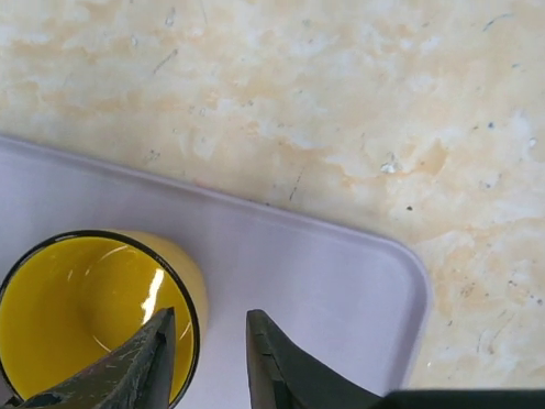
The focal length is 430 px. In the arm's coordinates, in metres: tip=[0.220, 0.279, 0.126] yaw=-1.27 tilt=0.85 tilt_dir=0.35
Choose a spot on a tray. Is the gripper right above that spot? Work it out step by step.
Tray: at (347, 291)
Going straight down, the gripper lands at: (224, 290)
Offset right in the image ≈ 0.074 m
Offset up in the image ≈ 0.000 m
Image right, in the arm's axes = (cos(yaw), sin(yaw)) = (cos(-1.27), sin(-1.27)) = (0.296, -0.955)
Image up, in the arm's axes = (-sin(yaw), cos(yaw)) = (0.955, 0.296)
Move = offset right · image right + offset up · image up = 0.074 · (0.296, -0.955) + 0.000 · (0.955, 0.296) = (0.022, -0.071) m
Goal = tip + move = (0.220, 0.279) + (0.022, -0.071) = (0.242, 0.208) m
Distance to move = √(0.022² + (-0.071)²) = 0.074 m
Lined up (within 0.02 m)? 0.074 ≥ 0.02, so no
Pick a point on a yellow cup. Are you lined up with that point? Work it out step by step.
Yellow cup: at (86, 288)
Going straight down, the gripper lands at: (224, 290)
Offset right in the image ≈ -0.081 m
Offset up in the image ≈ 0.001 m
Image right, in the arm's axes = (cos(yaw), sin(yaw)) = (cos(-1.27), sin(-1.27)) = (0.296, -0.955)
Image up, in the arm's axes = (-sin(yaw), cos(yaw)) = (0.955, 0.296)
Move = offset right · image right + offset up · image up = -0.081 · (0.296, -0.955) + 0.001 · (0.955, 0.296) = (-0.023, 0.078) m
Goal = tip + move = (0.220, 0.279) + (-0.023, 0.078) = (0.197, 0.357) m
Distance to move = √((-0.023)² + 0.078²) = 0.081 m
Lined up (within 0.02 m)? 0.081 ≥ 0.02, so no
